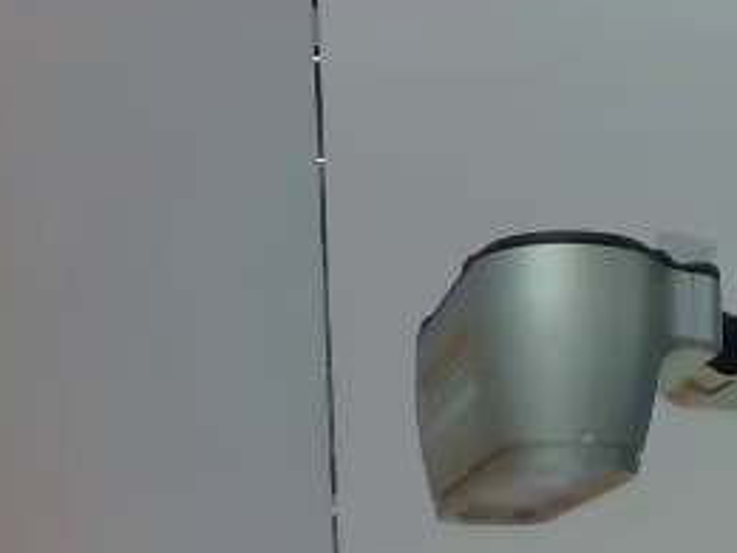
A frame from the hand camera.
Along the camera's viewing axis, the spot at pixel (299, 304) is 91.4 centimeters out.
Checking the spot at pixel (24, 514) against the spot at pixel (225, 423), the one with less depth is the spot at pixel (24, 514).
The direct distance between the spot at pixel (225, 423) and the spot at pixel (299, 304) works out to 9.3 centimeters.
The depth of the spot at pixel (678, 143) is 85.5 centimeters.
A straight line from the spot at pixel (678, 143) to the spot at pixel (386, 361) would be 19.3 centimeters long.
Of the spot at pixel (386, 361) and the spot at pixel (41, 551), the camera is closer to the spot at pixel (41, 551).
